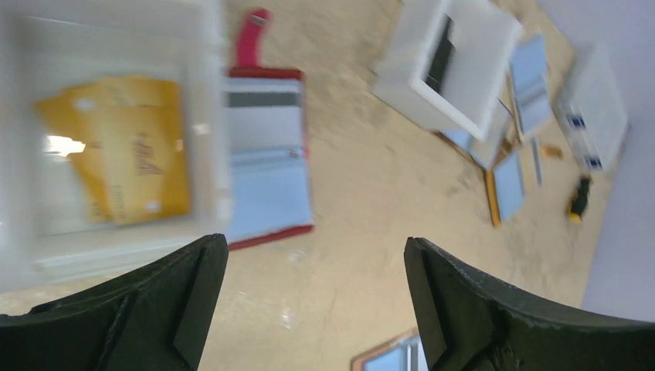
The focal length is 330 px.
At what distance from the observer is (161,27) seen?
9.11 inches

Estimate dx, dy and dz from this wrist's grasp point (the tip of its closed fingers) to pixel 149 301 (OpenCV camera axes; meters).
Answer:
(-0.040, 0.005, -0.063)

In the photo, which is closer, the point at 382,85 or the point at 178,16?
the point at 178,16

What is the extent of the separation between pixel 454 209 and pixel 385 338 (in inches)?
7.87

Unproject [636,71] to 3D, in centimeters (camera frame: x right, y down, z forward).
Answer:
(57.2, -21.7, 62.0)

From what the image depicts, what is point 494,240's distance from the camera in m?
0.539

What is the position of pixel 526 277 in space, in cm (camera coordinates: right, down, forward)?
(36.1, 16.8, 61.2)

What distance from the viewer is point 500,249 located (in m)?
0.552

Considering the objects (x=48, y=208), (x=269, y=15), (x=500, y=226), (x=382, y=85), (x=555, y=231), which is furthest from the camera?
(x=555, y=231)

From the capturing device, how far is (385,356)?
0.421 m

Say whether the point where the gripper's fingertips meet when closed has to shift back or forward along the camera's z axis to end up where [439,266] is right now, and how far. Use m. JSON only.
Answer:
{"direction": "back", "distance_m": 0.043}

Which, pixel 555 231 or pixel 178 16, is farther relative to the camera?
pixel 555 231

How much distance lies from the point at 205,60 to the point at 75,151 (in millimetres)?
113

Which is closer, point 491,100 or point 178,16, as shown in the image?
point 178,16

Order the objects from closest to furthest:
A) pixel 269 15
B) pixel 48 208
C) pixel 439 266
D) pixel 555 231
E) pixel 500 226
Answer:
pixel 439 266 < pixel 48 208 < pixel 269 15 < pixel 500 226 < pixel 555 231

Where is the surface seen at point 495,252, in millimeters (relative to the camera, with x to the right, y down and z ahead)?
(269, 107, 543)

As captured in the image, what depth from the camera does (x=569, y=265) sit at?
709 mm

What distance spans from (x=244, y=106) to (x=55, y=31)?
5.12 inches

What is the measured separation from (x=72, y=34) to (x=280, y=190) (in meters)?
0.188

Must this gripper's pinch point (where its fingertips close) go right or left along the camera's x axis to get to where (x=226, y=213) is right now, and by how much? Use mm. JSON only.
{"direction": "left", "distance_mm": 63}

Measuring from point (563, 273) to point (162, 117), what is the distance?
799 mm

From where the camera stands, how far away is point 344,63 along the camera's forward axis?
34.6 cm

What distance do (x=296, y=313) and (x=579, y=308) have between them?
0.759 meters

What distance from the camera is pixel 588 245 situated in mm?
750

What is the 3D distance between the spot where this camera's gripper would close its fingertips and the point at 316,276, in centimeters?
22.4

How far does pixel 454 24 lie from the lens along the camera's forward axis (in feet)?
1.385

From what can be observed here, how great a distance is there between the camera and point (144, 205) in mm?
253
